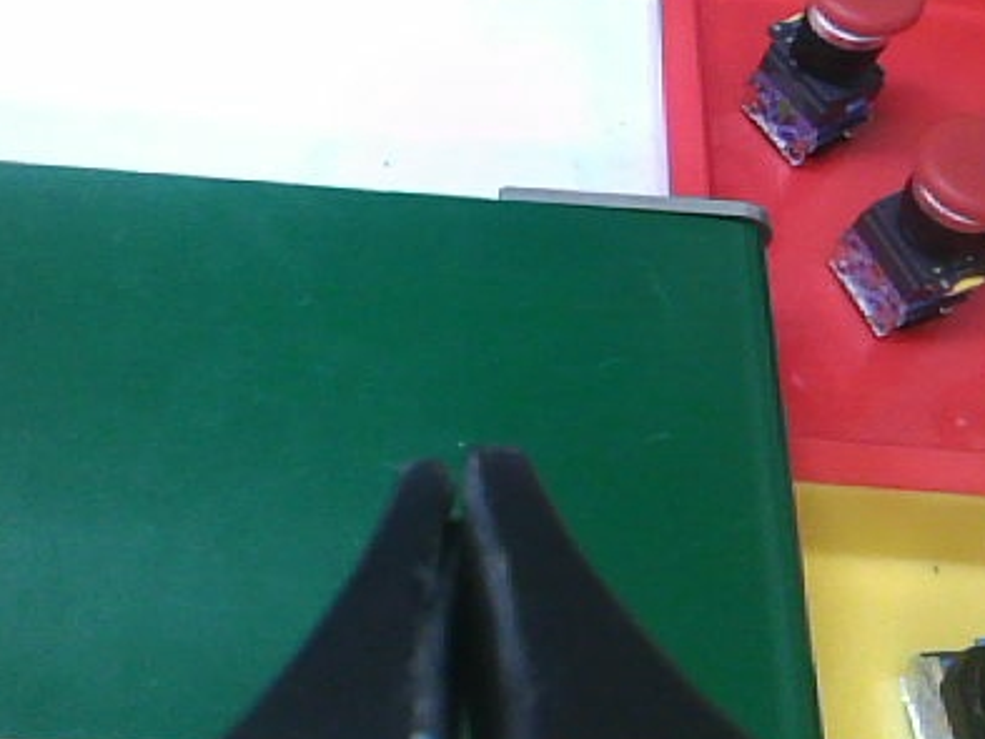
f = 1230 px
I need to point straight at the yellow tray at (913,572). How much left/right, how much up/down in m? -> right by 0.13 metres, then down by 0.16 metres
What's the distance to the yellow tray at (913,572) from the camera position in m? -> about 0.37 metres
